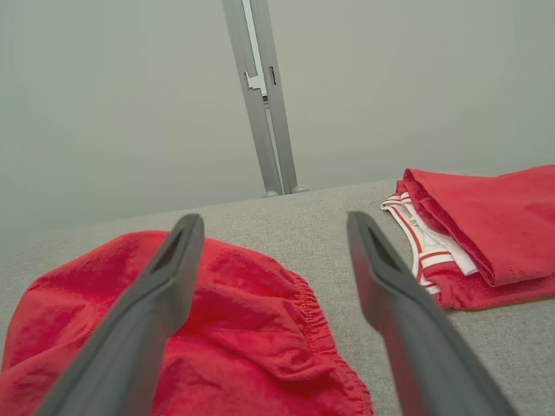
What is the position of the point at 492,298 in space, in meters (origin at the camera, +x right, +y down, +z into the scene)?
(0.151, 0.064, 0.262)

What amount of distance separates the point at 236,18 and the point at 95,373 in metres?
0.699

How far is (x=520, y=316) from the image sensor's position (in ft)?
0.830

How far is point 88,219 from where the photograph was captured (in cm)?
85.7

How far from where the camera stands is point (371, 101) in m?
0.711

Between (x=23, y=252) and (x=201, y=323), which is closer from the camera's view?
(x=201, y=323)

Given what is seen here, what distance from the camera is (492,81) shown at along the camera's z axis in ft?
2.250

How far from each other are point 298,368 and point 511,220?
0.210m

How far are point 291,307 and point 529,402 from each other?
141 mm

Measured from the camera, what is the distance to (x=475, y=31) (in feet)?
2.126

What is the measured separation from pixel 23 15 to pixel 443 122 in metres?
0.841

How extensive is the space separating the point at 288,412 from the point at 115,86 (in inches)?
27.93

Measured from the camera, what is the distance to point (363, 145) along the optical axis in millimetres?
754

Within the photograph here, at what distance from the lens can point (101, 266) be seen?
0.694 feet

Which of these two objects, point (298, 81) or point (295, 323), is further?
point (298, 81)

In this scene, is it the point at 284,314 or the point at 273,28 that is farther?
the point at 273,28

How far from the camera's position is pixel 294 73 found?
691mm

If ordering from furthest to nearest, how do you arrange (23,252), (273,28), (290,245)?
(273,28), (23,252), (290,245)

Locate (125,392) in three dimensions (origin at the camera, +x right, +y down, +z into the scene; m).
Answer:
(-0.026, 0.031, 0.061)

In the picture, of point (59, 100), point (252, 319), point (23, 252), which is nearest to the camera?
point (252, 319)

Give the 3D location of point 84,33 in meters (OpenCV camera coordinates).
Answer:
(-0.370, -0.335, 0.663)

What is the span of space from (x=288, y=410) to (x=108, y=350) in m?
0.149

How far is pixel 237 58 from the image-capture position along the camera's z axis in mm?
679
